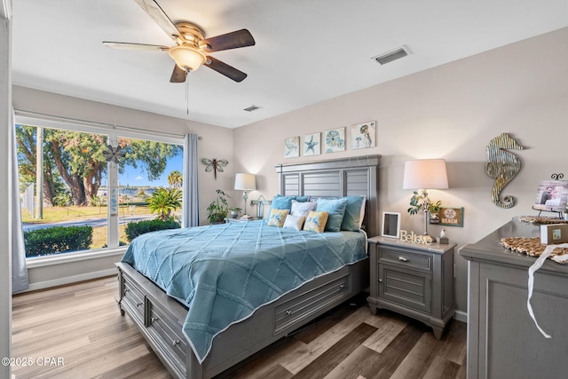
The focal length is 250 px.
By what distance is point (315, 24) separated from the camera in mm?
1992

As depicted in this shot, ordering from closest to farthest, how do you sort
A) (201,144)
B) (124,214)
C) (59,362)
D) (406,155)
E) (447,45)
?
(59,362), (447,45), (406,155), (124,214), (201,144)

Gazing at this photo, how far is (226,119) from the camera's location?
4.64 metres

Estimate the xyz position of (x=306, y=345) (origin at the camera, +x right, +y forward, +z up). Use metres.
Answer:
(0.19, 2.08, -1.31)

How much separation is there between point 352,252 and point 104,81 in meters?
3.58

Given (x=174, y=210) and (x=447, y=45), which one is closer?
(x=447, y=45)

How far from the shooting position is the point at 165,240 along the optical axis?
2352 millimetres

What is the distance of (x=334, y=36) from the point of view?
2146 millimetres

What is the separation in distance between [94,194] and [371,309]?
417 centimetres

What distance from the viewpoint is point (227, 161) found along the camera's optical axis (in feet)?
17.2

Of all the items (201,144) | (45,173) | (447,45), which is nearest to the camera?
(447,45)

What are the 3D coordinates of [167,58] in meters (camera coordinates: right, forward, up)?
(-1.19, 2.52, 1.34)

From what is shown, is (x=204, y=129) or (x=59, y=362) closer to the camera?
(x=59, y=362)

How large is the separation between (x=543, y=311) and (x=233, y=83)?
127 inches

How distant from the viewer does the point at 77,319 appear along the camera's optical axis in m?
2.53

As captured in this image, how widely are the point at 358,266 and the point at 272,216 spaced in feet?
4.19

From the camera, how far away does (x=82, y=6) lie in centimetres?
181

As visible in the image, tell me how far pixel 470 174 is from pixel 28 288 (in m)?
5.36

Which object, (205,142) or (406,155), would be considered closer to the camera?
(406,155)

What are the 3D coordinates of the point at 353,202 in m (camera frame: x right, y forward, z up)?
(0.85, 3.01, -0.16)

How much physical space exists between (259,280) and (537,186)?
96.7 inches

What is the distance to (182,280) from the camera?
171 centimetres

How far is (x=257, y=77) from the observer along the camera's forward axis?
9.59 ft
